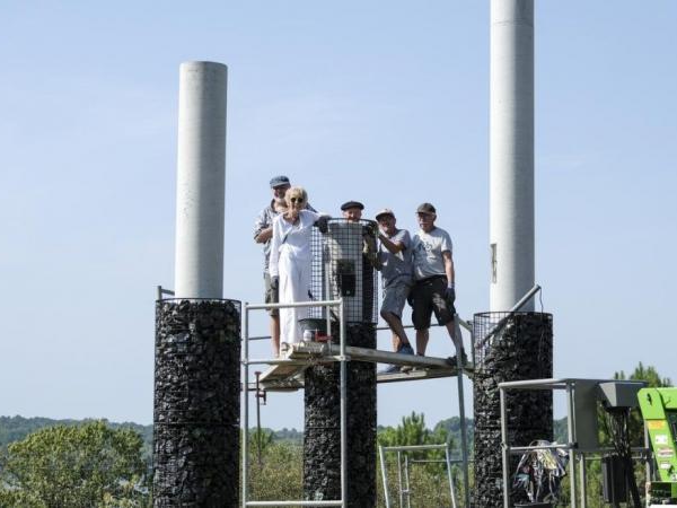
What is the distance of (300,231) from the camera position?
16269mm

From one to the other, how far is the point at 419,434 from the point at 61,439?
21.3 metres

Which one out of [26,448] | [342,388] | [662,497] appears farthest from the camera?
[26,448]

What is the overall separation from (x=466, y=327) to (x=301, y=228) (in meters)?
2.77

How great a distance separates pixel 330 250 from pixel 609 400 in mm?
4567

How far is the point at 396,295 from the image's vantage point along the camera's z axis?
56.9 ft

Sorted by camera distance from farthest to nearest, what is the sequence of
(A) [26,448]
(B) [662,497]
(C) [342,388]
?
(A) [26,448], (C) [342,388], (B) [662,497]

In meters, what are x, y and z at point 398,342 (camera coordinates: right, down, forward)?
(0.76, 1.11, 17.34)

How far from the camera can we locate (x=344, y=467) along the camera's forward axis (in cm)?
1586

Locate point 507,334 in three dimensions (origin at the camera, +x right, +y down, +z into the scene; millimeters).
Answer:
(2085, 997, 17095)

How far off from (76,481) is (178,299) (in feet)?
111

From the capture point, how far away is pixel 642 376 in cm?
5566

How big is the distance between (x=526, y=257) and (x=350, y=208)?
2.34 m

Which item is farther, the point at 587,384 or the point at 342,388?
the point at 342,388

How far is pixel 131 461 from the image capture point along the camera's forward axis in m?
55.8

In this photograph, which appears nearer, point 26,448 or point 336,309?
point 336,309

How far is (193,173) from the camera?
54.9ft

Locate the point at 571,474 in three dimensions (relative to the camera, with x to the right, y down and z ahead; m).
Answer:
(2.10, 1.99, 12.45)

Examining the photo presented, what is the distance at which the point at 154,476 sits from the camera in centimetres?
1639

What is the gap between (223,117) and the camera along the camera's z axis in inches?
668

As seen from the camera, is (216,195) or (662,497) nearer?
(662,497)

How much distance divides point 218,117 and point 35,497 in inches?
1365

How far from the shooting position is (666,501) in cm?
1257
